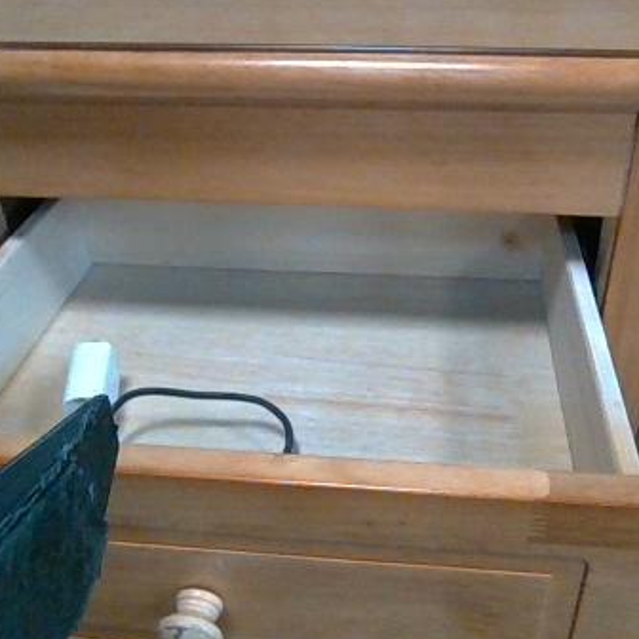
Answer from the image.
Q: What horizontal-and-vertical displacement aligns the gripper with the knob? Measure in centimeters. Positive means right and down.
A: -6.9, +19.4
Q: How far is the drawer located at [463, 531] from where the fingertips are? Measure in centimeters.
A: 18.0
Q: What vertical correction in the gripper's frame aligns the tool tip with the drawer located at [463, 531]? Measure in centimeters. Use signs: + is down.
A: +14.6
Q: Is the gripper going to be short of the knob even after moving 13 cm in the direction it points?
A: No.
